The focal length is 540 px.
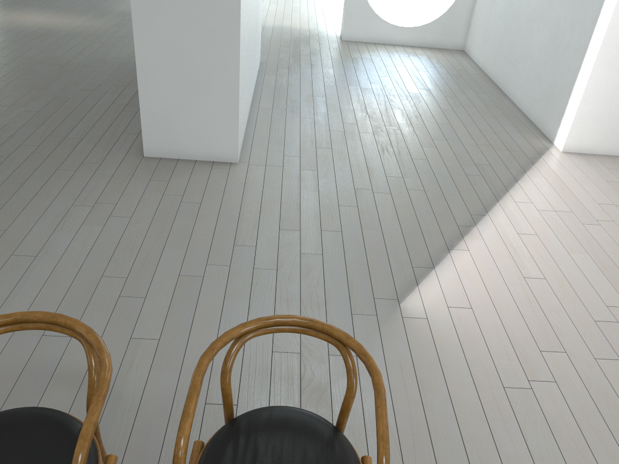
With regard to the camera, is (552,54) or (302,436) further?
(552,54)

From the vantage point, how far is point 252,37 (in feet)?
15.7

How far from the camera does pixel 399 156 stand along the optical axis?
14.4 ft

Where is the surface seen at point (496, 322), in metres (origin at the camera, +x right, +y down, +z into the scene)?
(0.97, 0.55, 2.78)

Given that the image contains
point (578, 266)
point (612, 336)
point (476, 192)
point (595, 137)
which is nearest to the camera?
point (612, 336)

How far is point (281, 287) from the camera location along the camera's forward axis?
2.87m

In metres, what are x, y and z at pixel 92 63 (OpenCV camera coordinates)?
(-2.32, -1.63, 5.73)

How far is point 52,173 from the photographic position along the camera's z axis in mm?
3691

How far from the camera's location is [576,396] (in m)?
2.40

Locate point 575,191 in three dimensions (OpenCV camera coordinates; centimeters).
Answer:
(205, -19, 413)

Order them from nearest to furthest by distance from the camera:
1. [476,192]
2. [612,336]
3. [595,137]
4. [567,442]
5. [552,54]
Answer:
1. [567,442]
2. [612,336]
3. [476,192]
4. [595,137]
5. [552,54]

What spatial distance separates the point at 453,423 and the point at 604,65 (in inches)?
138

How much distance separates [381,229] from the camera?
3.43 metres

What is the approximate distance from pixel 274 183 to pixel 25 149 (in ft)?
6.12

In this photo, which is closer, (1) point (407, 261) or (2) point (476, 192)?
(1) point (407, 261)

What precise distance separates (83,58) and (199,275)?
4.04 metres

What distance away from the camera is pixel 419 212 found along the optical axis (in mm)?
3663

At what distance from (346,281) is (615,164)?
3.09m

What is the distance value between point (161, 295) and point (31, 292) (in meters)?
0.63

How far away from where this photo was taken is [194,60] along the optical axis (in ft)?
11.9

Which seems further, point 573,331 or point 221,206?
point 221,206

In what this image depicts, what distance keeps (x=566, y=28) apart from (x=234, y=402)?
14.6 feet

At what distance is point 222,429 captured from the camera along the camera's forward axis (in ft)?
5.11
